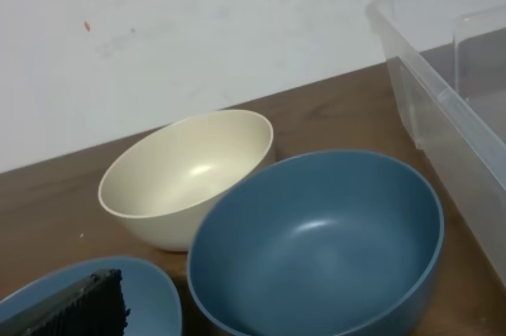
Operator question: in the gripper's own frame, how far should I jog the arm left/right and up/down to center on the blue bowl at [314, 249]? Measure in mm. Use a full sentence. To center the blue bowl at [314, 249] on the tool axis, the gripper moves 2 mm right and 153 mm down.
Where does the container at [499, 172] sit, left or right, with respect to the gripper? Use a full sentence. The side of the gripper that the container at [499, 172] is on is the right.
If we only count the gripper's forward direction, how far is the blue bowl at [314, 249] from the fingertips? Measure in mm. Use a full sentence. Measured along the approach axis, the fingertips are short of the blue bowl at [314, 249] by 191 mm.
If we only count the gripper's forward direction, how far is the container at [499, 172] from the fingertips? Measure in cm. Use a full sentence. To be level with the container at [499, 172], the gripper must still advance 7.8 cm.
